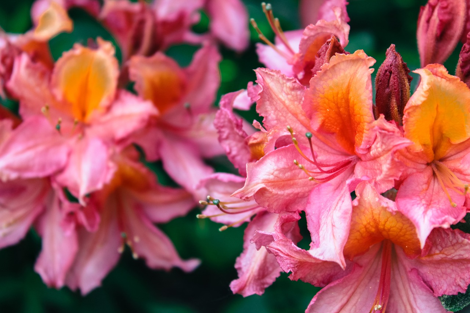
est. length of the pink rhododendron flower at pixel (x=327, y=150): 2.3 inches
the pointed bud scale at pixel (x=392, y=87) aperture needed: 0.4 inches
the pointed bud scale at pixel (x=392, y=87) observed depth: 8.2 inches
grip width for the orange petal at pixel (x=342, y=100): 0.8 inches
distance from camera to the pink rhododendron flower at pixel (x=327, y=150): 8.7 inches
